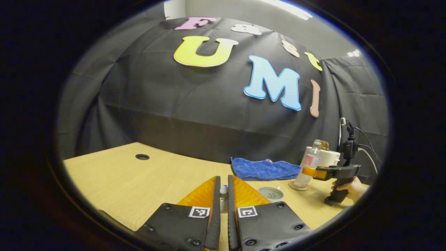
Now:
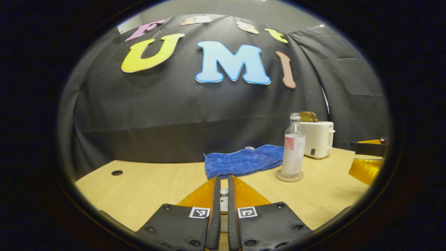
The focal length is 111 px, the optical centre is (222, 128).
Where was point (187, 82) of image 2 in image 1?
[235, 91]
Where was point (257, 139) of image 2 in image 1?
[276, 155]
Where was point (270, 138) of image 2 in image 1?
[286, 156]
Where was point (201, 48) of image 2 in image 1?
[251, 62]
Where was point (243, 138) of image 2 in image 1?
[266, 151]
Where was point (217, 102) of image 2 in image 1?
[256, 115]
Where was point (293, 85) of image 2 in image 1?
[317, 115]
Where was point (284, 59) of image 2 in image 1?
[316, 88]
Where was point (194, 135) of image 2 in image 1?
[229, 139]
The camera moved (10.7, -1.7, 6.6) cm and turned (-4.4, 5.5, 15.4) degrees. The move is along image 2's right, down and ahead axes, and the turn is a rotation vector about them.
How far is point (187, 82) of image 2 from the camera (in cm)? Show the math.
In image 1: (235, 91)
Lens distortion: too large to triangulate
Depth ≈ 42.0 cm
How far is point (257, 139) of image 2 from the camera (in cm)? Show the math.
In image 1: (276, 155)
Lens distortion: too large to triangulate
Depth ≈ 52.6 cm
